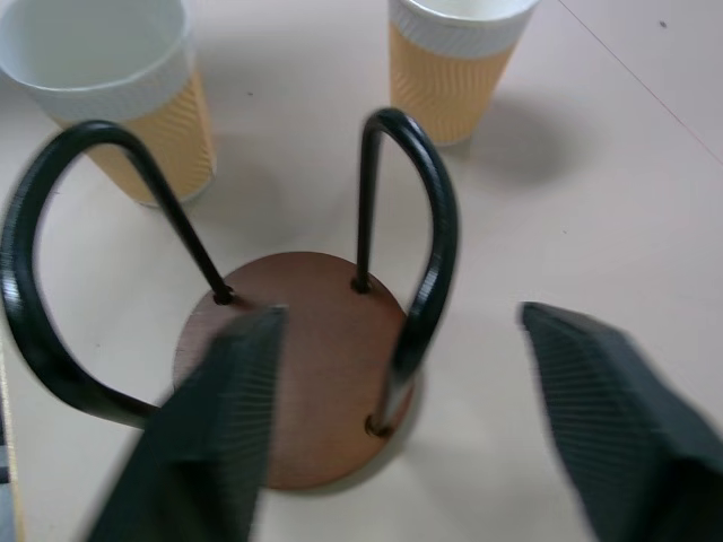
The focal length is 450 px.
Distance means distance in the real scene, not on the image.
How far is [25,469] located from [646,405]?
22.4 cm

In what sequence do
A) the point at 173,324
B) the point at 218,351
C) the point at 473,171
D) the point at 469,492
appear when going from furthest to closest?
the point at 473,171, the point at 173,324, the point at 469,492, the point at 218,351

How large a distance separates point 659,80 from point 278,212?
10.54 inches

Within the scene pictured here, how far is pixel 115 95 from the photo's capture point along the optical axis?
170 mm

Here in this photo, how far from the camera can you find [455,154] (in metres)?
0.26

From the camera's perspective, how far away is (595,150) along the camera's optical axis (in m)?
0.27

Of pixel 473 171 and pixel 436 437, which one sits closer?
pixel 436 437

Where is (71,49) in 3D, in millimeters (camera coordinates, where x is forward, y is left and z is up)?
(197, 126, 99)

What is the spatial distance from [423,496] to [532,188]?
0.17 metres

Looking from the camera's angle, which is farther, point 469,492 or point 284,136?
point 284,136

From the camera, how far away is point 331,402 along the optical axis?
0.19 metres

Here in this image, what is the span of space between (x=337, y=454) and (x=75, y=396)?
4.64 inches

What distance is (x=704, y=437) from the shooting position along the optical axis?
6.0 cm

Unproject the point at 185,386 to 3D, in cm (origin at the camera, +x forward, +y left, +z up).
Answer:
(6.9, 2.6, -1.8)

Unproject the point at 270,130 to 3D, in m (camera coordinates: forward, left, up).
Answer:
(0.266, 0.050, 0.084)

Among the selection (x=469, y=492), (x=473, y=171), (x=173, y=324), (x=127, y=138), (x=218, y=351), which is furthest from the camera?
(x=473, y=171)

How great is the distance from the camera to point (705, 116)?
11.09 inches

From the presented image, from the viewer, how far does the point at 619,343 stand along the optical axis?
7.5 cm

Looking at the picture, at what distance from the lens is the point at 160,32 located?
201 mm

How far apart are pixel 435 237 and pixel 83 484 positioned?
183mm

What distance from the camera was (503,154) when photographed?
0.863 ft

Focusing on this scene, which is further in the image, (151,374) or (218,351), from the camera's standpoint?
(151,374)

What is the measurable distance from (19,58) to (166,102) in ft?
0.19
